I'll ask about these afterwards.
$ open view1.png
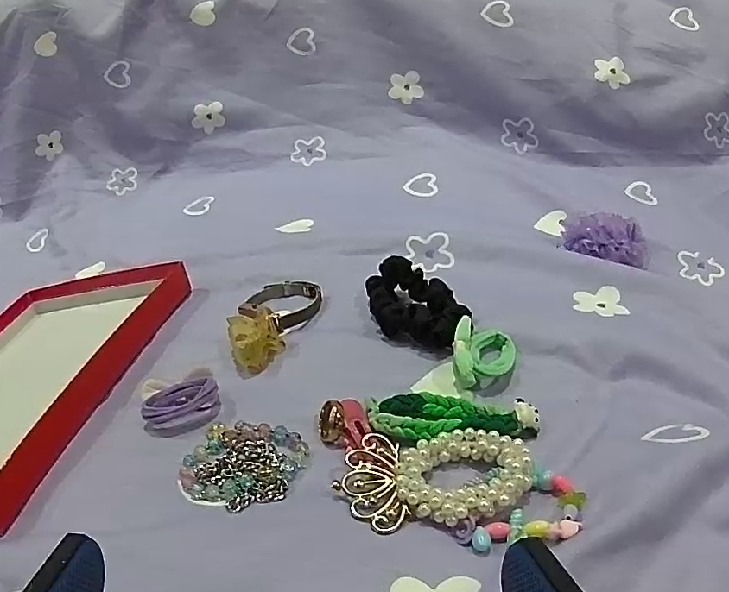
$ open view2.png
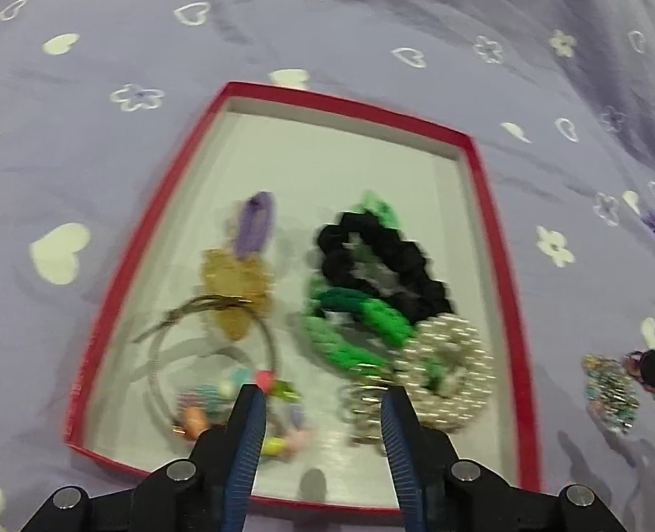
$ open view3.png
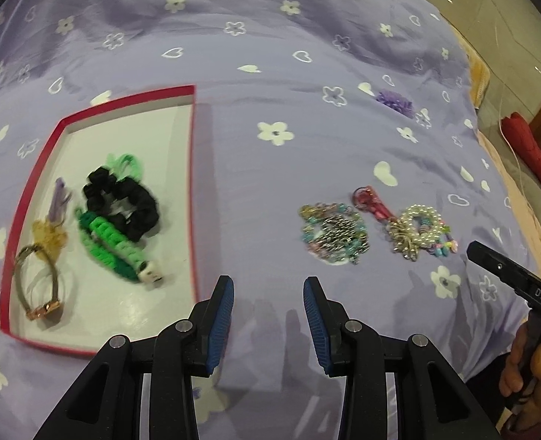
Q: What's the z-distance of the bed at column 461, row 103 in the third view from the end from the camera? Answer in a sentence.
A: The distance between the camera and the bed at column 461, row 103 in the third view from the end comes out to 58.7 cm.
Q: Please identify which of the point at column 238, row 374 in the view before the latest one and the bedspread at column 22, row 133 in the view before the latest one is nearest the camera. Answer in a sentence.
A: Depth-wise, of the point at column 238, row 374 in the view before the latest one and the bedspread at column 22, row 133 in the view before the latest one, the nearer is the point at column 238, row 374 in the view before the latest one.
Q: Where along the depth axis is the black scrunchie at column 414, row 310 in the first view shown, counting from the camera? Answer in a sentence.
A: The black scrunchie at column 414, row 310 in the first view shown lies at roughly 33.8 cm from the camera.
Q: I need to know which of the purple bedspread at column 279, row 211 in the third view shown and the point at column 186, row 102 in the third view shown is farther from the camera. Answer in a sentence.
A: Measured from the camera, the farther of the purple bedspread at column 279, row 211 in the third view shown and the point at column 186, row 102 in the third view shown is the point at column 186, row 102 in the third view shown.
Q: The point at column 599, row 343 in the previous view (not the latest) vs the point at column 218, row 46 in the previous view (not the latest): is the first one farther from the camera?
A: No.
